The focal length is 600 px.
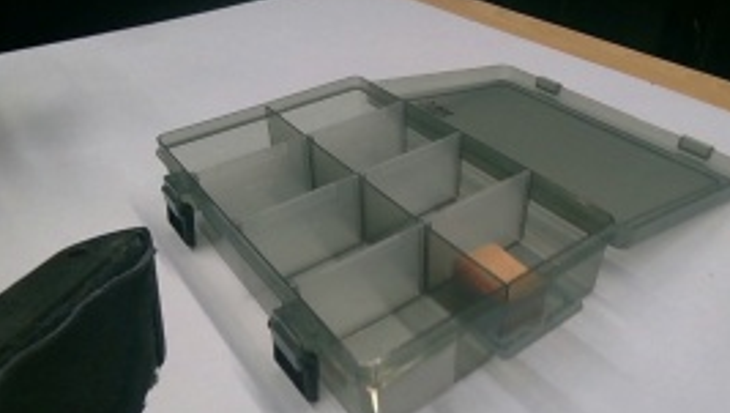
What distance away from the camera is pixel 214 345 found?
251mm

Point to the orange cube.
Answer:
(490, 272)

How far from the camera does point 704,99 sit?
1.448 feet

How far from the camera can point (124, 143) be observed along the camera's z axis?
40.1 cm

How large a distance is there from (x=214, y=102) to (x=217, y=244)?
0.606ft

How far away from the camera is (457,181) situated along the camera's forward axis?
0.32 meters

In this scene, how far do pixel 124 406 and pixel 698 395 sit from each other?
215 mm

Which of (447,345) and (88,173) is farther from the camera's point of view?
(88,173)

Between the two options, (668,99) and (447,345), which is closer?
(447,345)

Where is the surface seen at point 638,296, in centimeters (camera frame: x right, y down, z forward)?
(12.4, 4.1, 26.1)

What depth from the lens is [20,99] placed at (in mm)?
467

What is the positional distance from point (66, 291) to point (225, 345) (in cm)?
18.9

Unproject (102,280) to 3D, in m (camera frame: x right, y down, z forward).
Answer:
(-0.032, 0.009, 0.074)

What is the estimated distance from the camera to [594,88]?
43.7 centimetres

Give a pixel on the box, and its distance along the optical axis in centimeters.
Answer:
(367, 214), 28.4 centimeters

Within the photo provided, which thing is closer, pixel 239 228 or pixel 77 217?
pixel 239 228

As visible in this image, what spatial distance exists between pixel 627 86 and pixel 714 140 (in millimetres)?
89

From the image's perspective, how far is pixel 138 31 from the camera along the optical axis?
583mm

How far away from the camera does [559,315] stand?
0.21m
